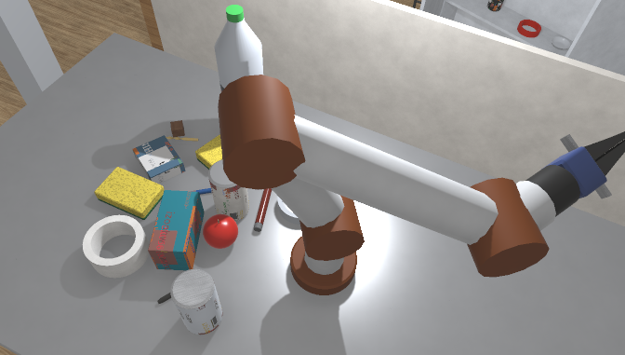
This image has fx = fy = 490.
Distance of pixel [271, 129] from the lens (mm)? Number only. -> 533
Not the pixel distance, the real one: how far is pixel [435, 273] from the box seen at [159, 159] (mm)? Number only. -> 598
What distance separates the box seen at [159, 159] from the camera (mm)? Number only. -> 1009
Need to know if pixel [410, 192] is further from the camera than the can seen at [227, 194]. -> No
